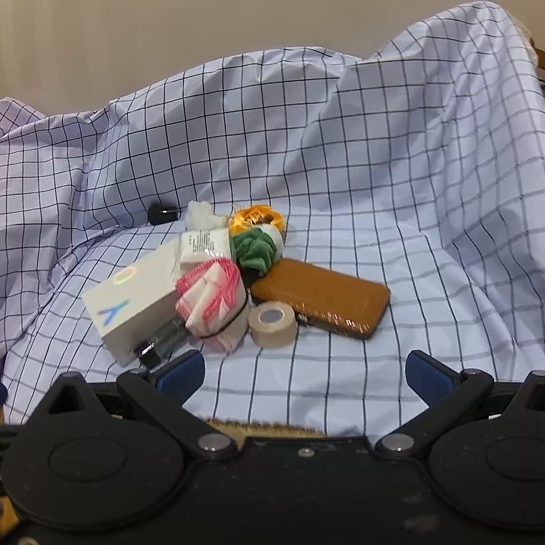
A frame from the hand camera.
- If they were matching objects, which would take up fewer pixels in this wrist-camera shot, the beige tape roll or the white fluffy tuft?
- The white fluffy tuft
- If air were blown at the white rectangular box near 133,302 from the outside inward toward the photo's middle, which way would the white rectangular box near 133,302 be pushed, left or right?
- Right
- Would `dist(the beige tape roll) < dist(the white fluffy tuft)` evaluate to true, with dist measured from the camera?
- Yes
